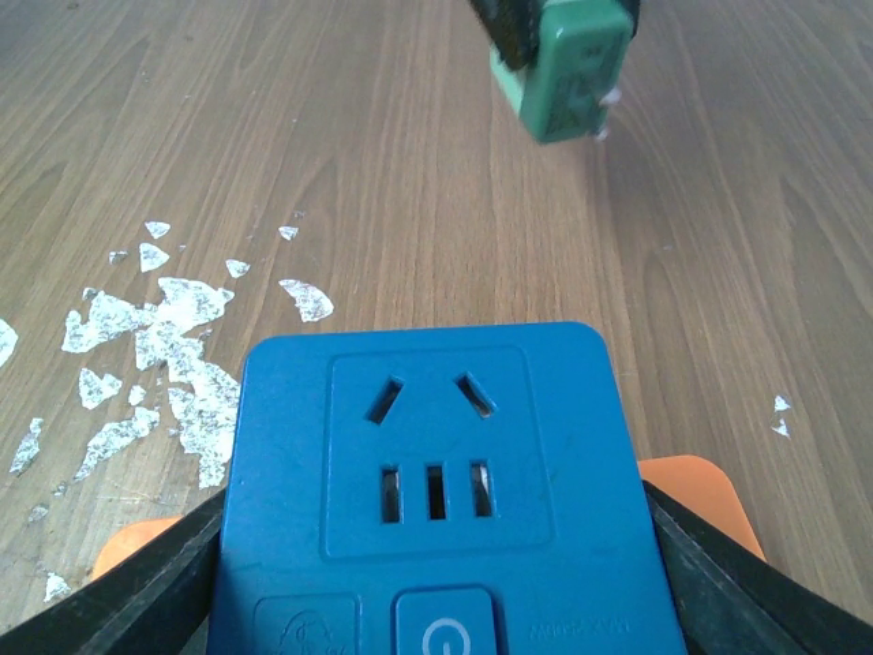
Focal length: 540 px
| gripper move toward the blue socket at (434, 471) (meters; use signs: + is left and down and forward) | (0.001, -0.019, -0.011) |
